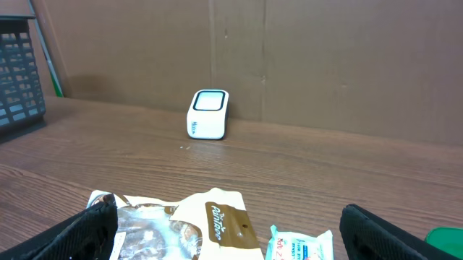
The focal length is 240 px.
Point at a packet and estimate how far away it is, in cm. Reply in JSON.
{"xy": [291, 245], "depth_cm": 26.0}
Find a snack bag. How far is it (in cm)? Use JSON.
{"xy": [197, 228], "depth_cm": 28.4}
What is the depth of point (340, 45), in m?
0.506
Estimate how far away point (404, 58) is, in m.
0.473
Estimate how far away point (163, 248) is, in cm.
26.5
